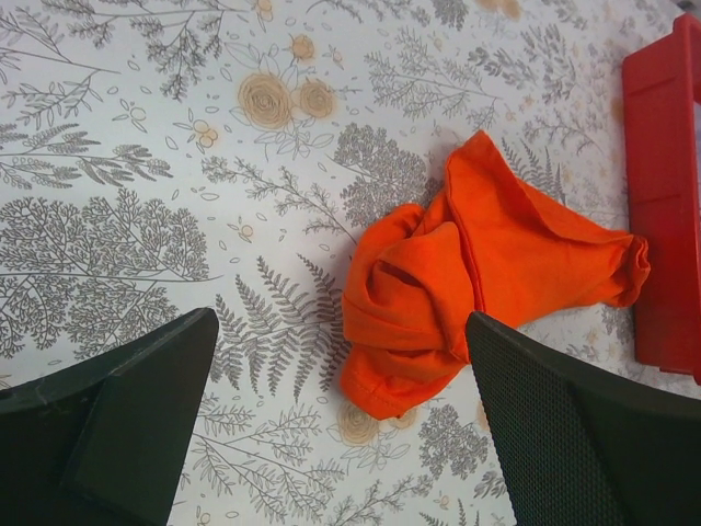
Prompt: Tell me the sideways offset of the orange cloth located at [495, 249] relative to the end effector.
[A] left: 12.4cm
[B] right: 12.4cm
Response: B

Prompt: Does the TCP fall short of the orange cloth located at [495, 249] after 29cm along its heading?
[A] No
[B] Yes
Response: A

